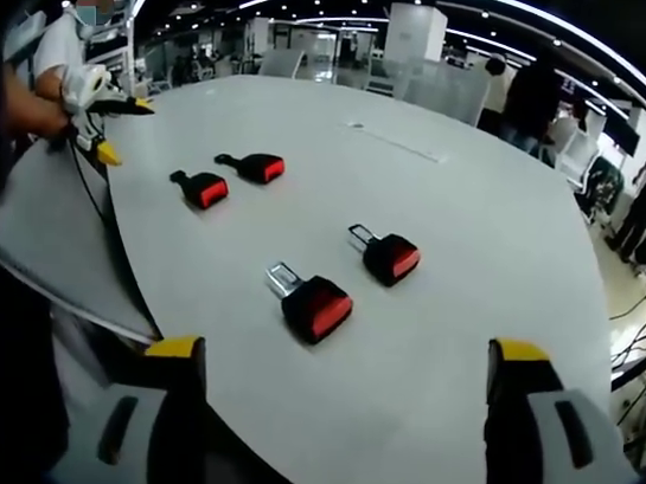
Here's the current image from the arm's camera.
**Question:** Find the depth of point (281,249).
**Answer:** ~11.2 inches

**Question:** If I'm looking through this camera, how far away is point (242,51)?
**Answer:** ~166.6 inches

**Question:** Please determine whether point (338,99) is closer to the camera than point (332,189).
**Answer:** nope

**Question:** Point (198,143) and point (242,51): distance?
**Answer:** ~226.0 inches

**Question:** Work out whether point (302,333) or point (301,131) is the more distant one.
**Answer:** point (301,131)

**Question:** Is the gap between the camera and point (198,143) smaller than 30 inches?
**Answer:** yep

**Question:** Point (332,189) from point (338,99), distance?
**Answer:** ~27.6 inches

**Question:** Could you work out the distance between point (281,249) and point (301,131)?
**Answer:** ~15.6 inches

